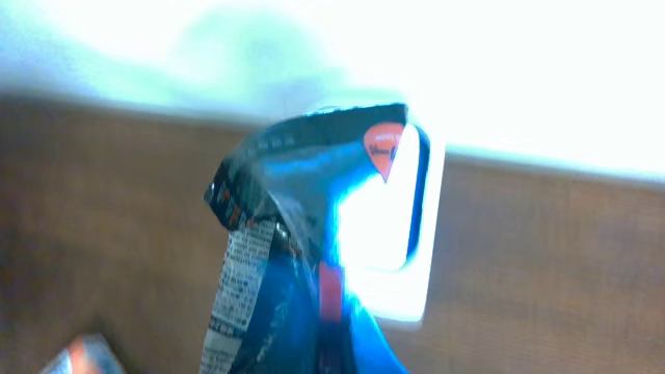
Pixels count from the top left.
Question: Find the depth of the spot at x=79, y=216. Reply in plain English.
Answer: Approximately 33.8 centimeters.

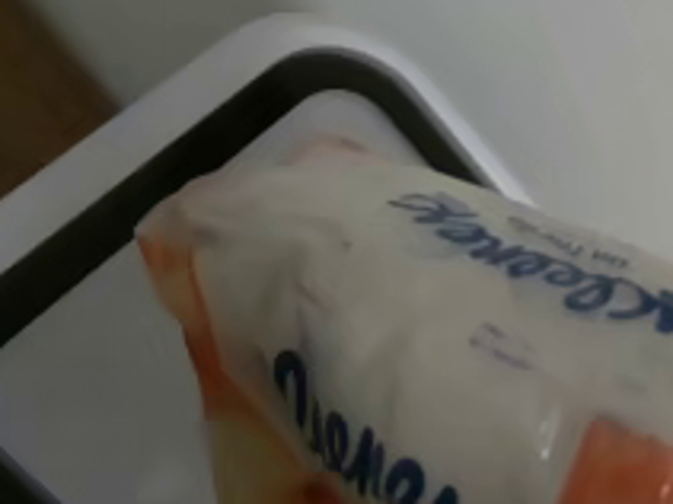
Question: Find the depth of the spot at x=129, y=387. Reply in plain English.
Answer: Approximately 14.2 centimeters.

